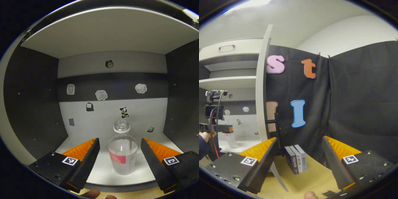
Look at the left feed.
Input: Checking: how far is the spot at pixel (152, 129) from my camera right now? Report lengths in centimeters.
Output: 31.3cm
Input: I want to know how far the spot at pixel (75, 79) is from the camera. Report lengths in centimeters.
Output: 35.6cm
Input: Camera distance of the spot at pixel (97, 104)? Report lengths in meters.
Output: 0.348m
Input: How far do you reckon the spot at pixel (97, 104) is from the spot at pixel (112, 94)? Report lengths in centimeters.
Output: 7.1cm
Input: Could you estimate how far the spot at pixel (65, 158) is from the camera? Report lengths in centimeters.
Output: 7.5cm
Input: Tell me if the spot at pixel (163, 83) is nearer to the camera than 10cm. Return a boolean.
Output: False
